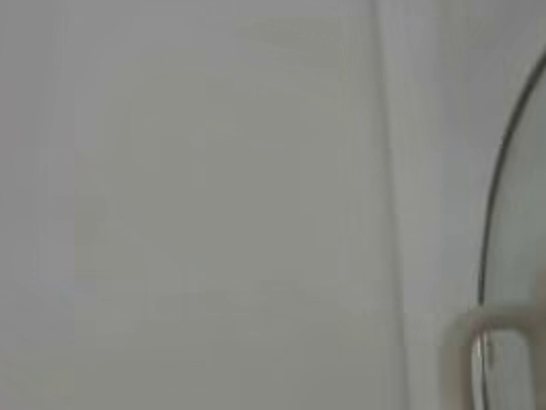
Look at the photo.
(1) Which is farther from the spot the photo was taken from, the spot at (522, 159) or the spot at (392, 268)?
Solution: the spot at (392, 268)
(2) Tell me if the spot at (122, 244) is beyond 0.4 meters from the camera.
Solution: yes
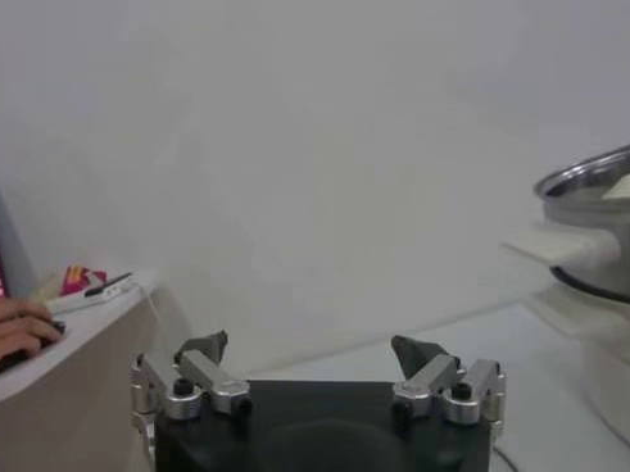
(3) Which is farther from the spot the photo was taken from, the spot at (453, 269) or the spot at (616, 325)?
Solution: the spot at (453, 269)
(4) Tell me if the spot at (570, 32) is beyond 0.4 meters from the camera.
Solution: yes
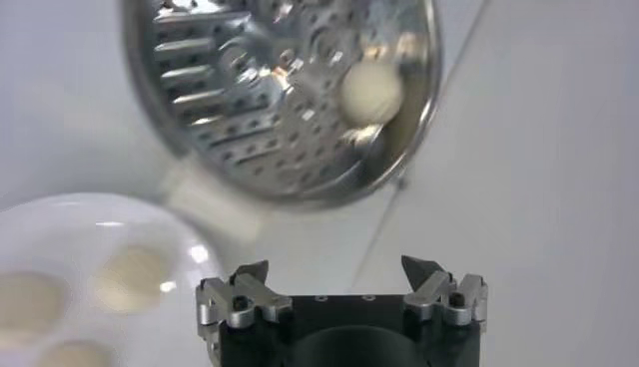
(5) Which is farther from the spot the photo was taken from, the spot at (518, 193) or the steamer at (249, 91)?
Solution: the spot at (518, 193)
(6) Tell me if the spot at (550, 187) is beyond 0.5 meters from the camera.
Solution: yes
